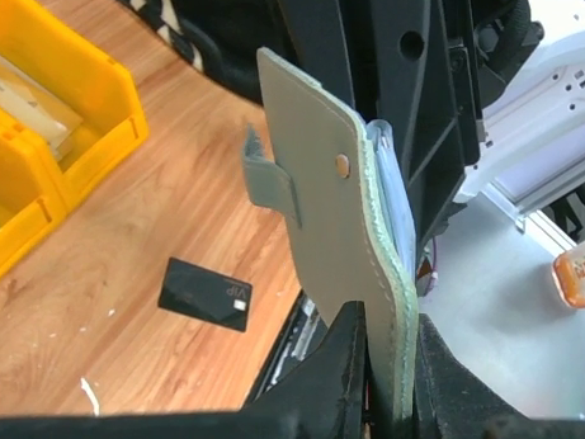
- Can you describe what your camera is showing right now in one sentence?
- A dark gripper is holding a beige-grey wallet-like holder with a snap above a wood-grain table, where a black card lies near yellow plastic bins.
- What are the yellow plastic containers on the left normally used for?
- Storing and sorting small items
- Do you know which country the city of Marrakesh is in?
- Marrakesh is in Morocco.
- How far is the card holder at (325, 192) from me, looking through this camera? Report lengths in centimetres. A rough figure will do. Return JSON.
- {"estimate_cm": 13}
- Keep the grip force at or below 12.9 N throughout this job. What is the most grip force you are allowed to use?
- 12.9 N
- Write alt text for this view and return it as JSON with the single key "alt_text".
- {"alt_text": "Robot gripper holding a pale stitched holder over a wooden table with a black card and yellow bins"}
